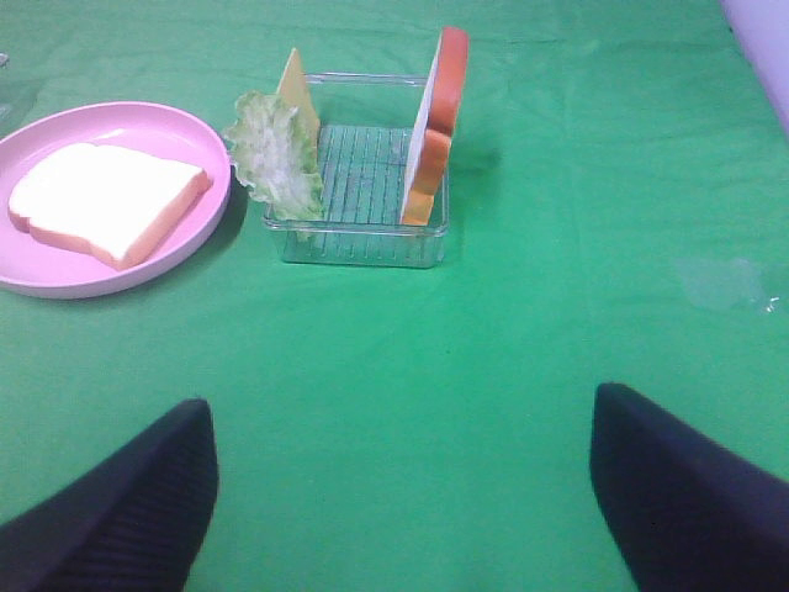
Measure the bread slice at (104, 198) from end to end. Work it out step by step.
True size ~ 12.9 cm
Opposite edges: (29, 171), (175, 224)
Apparent size = sqrt((175 - 29)**2 + (224 - 171)**2) = 155 px
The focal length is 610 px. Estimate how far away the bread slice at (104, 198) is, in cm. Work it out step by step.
Distance = focal length * true size / apparent size = 610 * 12.9 / 155 = 50.8 cm
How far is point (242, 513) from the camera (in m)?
0.348
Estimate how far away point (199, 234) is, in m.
0.448
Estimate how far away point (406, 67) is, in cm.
63.9
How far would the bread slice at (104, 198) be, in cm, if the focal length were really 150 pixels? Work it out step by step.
Distance = focal length * true size / apparent size = 150 * 12.9 / 155 = 12.5 cm
